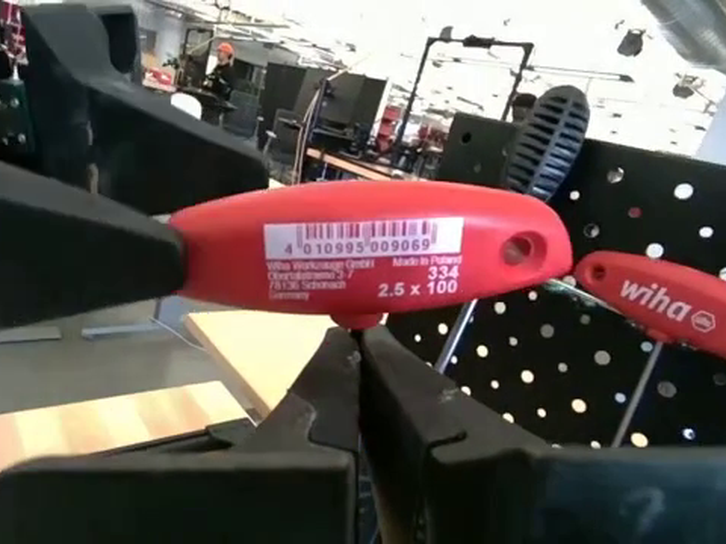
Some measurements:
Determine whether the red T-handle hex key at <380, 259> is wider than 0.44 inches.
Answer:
yes
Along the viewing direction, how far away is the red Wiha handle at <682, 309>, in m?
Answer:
0.169 meters
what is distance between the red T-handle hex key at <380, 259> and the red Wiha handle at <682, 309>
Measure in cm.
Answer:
14.5 centimeters
